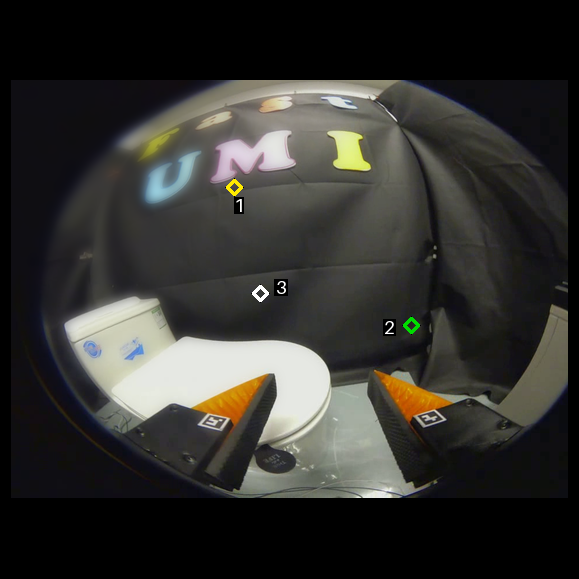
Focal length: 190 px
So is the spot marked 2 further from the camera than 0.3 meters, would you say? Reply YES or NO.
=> YES
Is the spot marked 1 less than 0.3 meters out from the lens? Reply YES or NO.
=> NO
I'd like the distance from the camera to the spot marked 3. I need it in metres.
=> ~0.728 meters
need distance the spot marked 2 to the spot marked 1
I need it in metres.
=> ~1.054 meters
